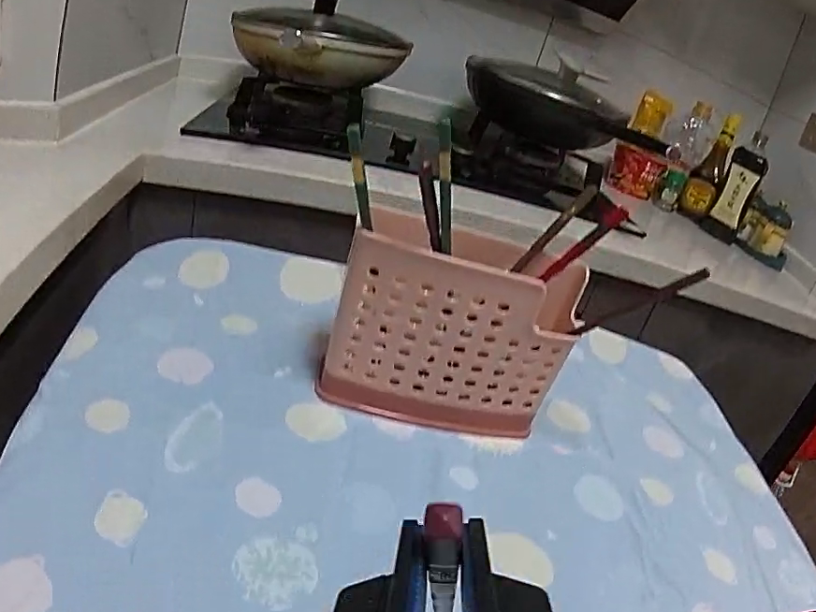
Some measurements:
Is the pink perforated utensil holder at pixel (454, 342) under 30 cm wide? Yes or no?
yes

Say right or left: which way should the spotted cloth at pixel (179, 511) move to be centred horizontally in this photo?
right

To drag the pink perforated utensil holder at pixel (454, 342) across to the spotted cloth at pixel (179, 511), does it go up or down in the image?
down

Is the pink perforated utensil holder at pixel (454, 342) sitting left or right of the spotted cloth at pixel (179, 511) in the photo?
right

